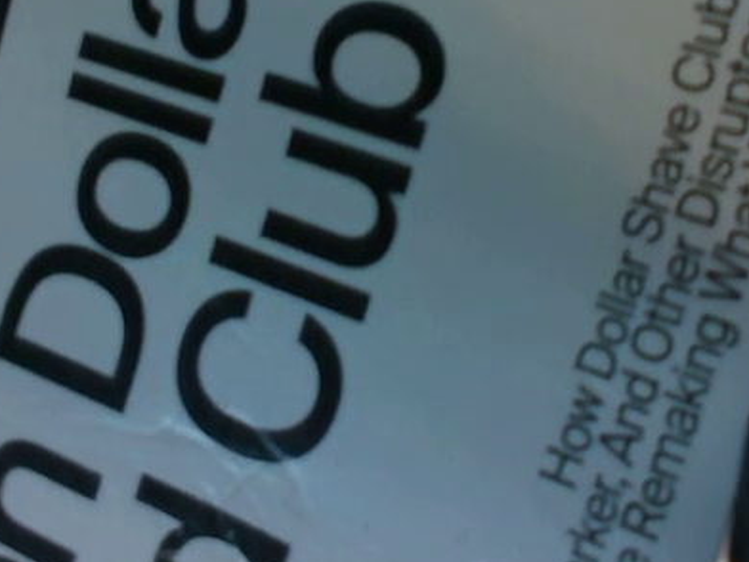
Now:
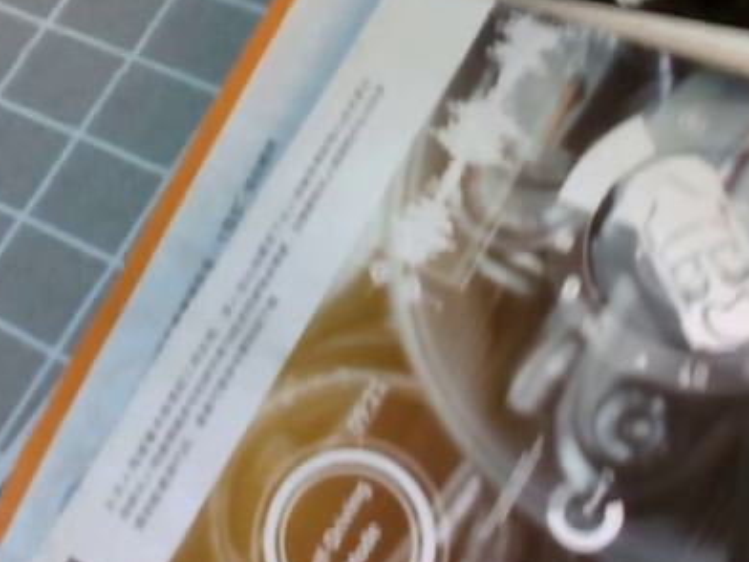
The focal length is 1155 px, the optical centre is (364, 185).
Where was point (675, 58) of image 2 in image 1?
out of view
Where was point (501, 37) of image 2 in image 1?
out of view
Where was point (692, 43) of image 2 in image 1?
out of view
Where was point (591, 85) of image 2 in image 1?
out of view
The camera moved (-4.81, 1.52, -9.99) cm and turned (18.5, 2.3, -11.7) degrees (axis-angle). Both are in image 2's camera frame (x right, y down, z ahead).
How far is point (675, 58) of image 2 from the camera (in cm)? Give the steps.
Same point in image 1: out of view, so can't triangulate
Estimated depth ≈ 27.7 cm
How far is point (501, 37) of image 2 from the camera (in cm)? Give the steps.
Same point in image 1: out of view, so can't triangulate
Estimated depth ≈ 29.4 cm
